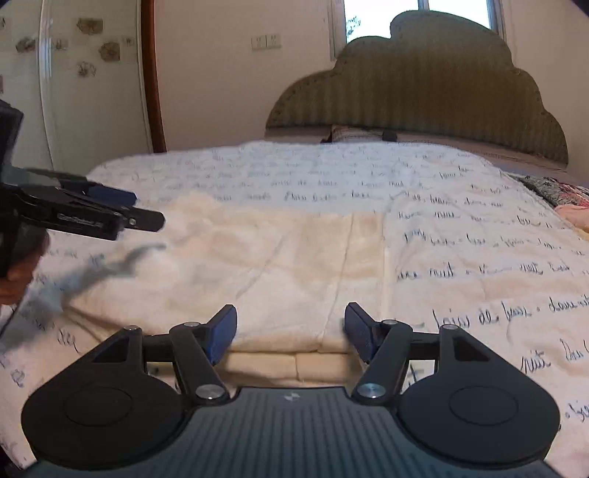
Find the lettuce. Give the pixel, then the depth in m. I can't find the lettuce in this picture.
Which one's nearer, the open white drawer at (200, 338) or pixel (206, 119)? I can't tell, because I don't see any open white drawer.
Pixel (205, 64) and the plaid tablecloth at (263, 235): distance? I'd need a view that shows the plaid tablecloth, and this one doesn't.
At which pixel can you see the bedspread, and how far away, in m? (459, 228), 0.33 m
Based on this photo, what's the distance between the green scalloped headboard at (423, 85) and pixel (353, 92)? 0.41 m
